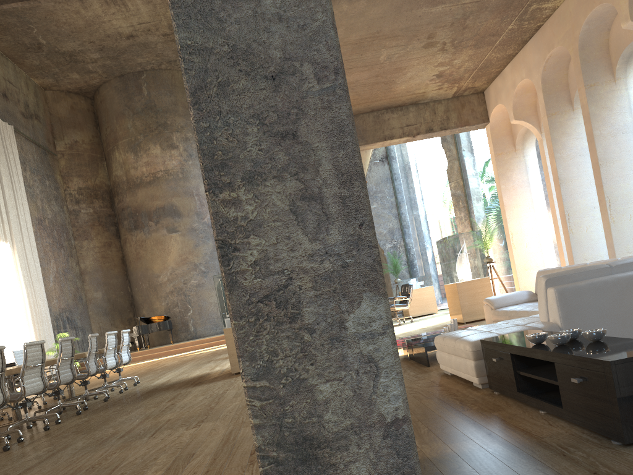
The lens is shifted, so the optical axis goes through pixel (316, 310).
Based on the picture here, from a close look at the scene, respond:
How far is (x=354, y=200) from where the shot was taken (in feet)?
4.99

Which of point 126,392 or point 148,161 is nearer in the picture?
point 126,392

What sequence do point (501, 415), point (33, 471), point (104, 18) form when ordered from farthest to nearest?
point (104, 18)
point (33, 471)
point (501, 415)

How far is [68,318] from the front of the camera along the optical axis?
66.9 feet

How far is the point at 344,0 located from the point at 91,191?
20.1 metres

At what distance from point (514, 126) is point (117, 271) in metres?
18.7

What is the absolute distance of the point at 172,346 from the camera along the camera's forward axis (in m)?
20.3

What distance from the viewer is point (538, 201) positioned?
29.0 metres

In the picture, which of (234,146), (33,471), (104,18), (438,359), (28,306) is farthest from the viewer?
(104,18)

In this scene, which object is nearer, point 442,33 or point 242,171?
point 242,171

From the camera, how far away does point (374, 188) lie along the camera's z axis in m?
15.7

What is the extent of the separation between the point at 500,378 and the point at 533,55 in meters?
5.89

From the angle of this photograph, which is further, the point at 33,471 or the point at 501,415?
the point at 33,471

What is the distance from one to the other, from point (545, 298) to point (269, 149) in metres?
3.19

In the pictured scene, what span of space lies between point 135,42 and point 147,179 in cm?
507

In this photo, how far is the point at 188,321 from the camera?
2241 centimetres

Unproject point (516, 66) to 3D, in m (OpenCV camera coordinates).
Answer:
(2.96, -3.61, 8.03)

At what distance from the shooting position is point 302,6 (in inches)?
59.4

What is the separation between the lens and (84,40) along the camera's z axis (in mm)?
19284

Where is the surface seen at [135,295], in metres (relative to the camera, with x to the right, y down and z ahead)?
(-7.80, -0.65, 23.43)

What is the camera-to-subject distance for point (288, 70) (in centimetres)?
151

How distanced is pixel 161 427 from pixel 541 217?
92.3 ft

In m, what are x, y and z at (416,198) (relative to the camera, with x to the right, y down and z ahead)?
(5.33, -5.98, 28.84)
